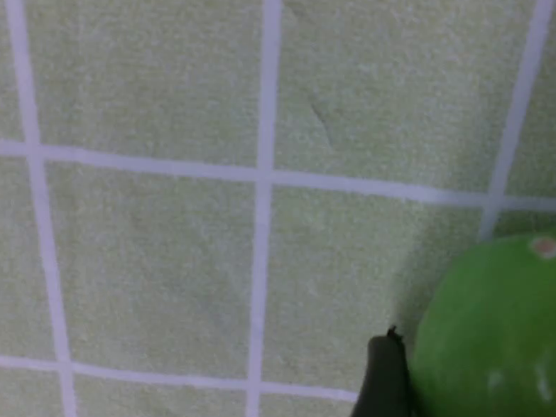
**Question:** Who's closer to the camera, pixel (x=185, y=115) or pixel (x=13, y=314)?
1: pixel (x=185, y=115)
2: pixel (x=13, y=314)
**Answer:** 1

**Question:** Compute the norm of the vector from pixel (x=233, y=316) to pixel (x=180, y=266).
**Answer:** 1.4 cm

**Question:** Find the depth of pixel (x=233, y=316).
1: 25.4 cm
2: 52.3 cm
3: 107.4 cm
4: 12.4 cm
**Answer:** 4

